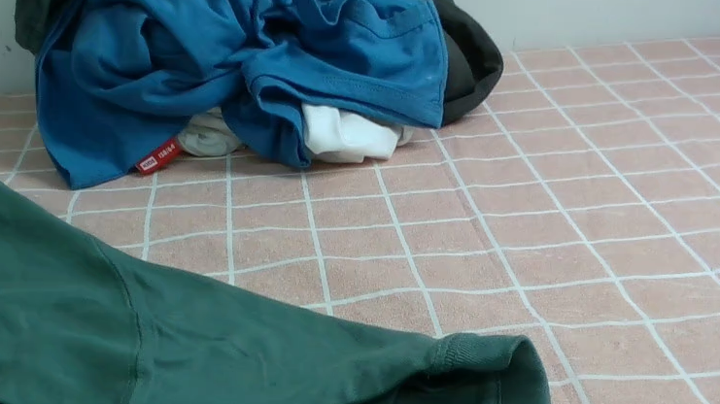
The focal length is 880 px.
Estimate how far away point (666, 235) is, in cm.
48.3
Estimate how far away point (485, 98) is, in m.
0.612
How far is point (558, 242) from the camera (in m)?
0.482
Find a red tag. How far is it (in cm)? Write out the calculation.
Pixel: (170, 150)
Endpoints: (141, 172), (179, 143)
Span in pixels = √((179 − 141)² + (172 − 143)²) = 48 px
Real span ≈ 3.1 cm
Depth = focal length × real span ÷ span in pixels = 880 × 3.1 ÷ 48 = 56.8 cm
